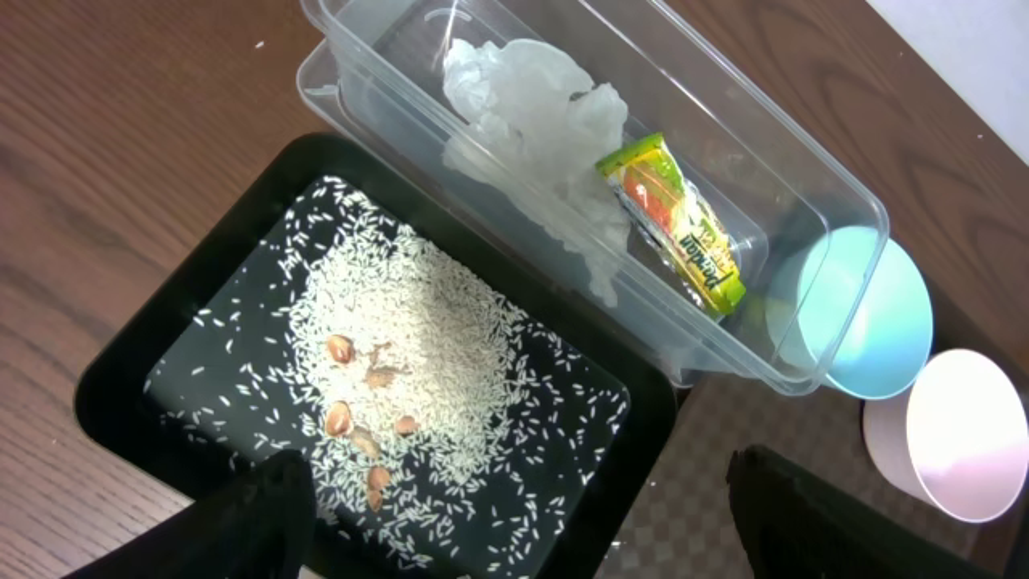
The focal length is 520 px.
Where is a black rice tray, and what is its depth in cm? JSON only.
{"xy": [502, 418], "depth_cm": 32.4}
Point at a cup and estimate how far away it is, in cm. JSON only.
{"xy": [944, 433], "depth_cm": 40.9}
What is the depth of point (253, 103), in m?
0.312
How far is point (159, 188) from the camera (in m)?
0.291
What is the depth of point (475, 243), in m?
0.327
